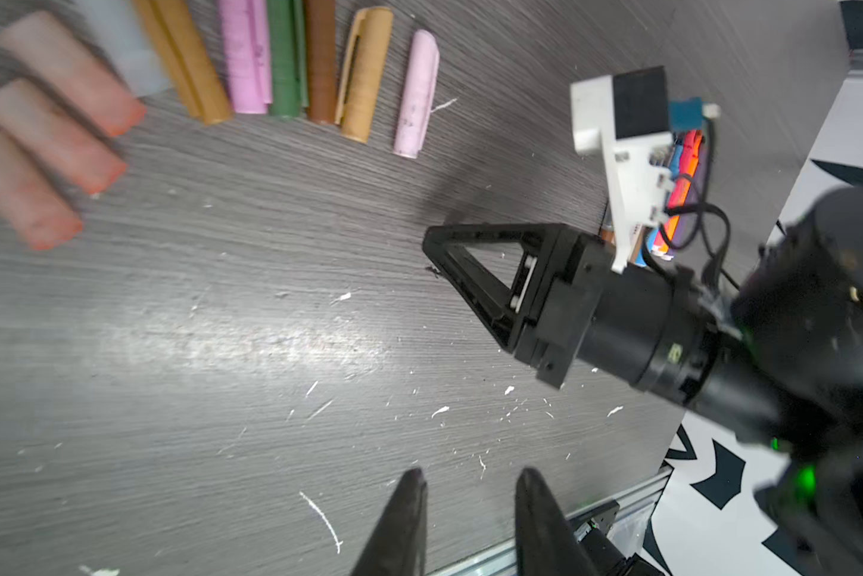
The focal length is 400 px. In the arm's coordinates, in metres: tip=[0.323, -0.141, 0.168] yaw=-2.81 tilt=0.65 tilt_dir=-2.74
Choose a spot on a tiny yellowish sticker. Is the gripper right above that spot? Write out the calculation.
Tiny yellowish sticker: at (673, 351)
Going straight down, the gripper lands at: (285, 269)
Gap right in the image ≈ 0.132 m
Gap up in the image ≈ -0.026 m
Image right, in the arm's axes = (cos(yaw), sin(yaw)) = (cos(-2.81), sin(-2.81)) = (-0.946, -0.326)
Image up, in the arm's axes = (-sin(yaw), cos(yaw)) = (0.326, -0.946)
Move = gap right × image right + gap up × image up = 0.132 × (-0.946, -0.326) + (-0.026) × (0.326, -0.946) = (-0.133, -0.018) m
New position = tip + move = (0.323, -0.141) + (-0.133, -0.018) = (0.190, -0.159) m
Distance to move = √((-0.133)² + (-0.018)²) = 0.134 m
Lined up (within 0.02 m)? 0.134 ≥ 0.02, so no
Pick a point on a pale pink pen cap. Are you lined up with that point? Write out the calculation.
Pale pink pen cap: at (416, 92)
Going straight down, the gripper lands at: (285, 269)
Gap right in the image ≈ 0.077 m
Gap up in the image ≈ 0.077 m
Image right, in the arm's axes = (cos(yaw), sin(yaw)) = (cos(-2.81), sin(-2.81)) = (-0.946, -0.326)
Image up, in the arm's axes = (-sin(yaw), cos(yaw)) = (0.326, -0.946)
Move = gap right × image right + gap up × image up = 0.077 × (-0.946, -0.326) + 0.077 × (0.326, -0.946) = (-0.048, -0.098) m
New position = tip + move = (0.323, -0.141) + (-0.048, -0.098) = (0.275, -0.239) m
Distance to move = √((-0.048)² + (-0.098)²) = 0.109 m
Lined up (within 0.02 m)? 0.109 ≥ 0.02, so no
